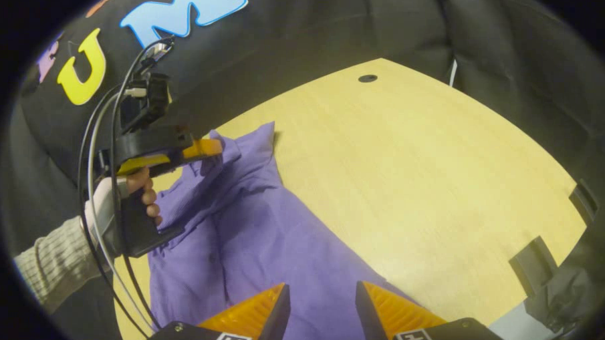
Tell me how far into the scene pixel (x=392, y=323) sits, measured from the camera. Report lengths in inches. 2.8 inches
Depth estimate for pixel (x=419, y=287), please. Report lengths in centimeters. 15.8 centimeters
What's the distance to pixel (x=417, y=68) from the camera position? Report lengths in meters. 0.609 meters
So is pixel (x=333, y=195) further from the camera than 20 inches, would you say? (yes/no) no
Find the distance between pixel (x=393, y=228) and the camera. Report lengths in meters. 0.218 meters
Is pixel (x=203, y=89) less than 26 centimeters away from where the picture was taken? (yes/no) no
